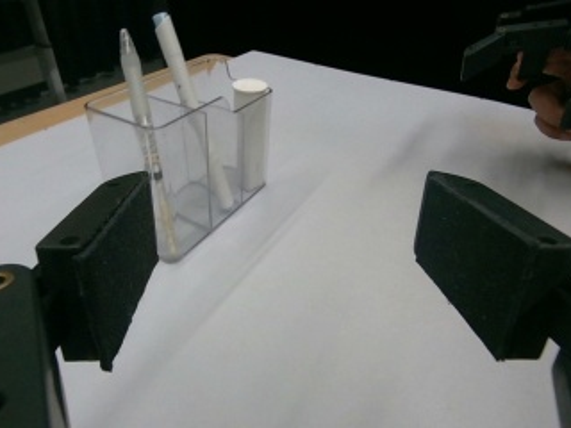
the surface at column 550, row 161 camera distance ... 17 inches
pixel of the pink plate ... pink plate not found
Euclidean the stout white cylinder seen at column 252, row 134–the surface at column 550, row 311 ... 10 inches
